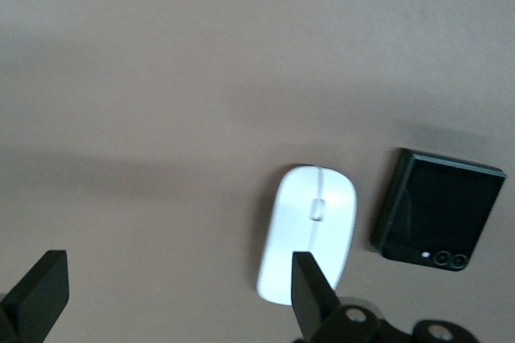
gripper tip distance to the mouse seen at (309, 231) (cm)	13.3
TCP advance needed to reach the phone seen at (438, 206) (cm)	11.3
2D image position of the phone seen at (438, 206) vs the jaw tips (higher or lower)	higher
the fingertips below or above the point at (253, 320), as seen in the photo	above
